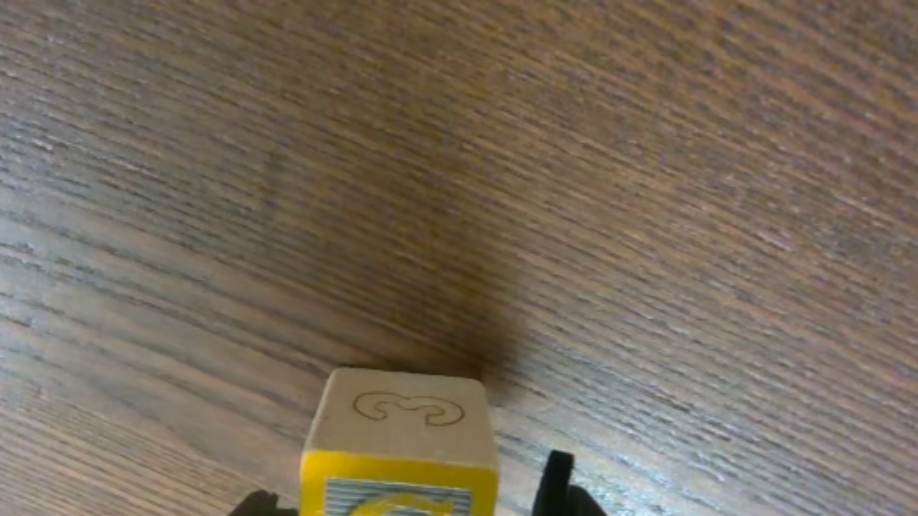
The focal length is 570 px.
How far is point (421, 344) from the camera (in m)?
0.11
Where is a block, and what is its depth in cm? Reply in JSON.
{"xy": [399, 467], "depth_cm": 8.2}
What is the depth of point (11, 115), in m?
0.10
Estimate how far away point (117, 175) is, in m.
0.10
